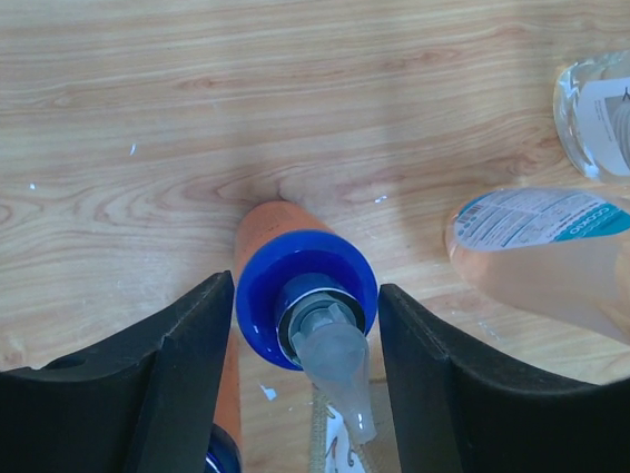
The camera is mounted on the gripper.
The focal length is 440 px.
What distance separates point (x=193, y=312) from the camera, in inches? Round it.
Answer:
4 in
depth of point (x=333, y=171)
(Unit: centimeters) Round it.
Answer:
29 cm
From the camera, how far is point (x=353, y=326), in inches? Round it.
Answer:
5 in
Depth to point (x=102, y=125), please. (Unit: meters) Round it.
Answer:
0.26 m
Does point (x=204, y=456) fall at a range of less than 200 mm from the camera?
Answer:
yes
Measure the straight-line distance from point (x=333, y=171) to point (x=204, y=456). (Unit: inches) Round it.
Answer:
8 in
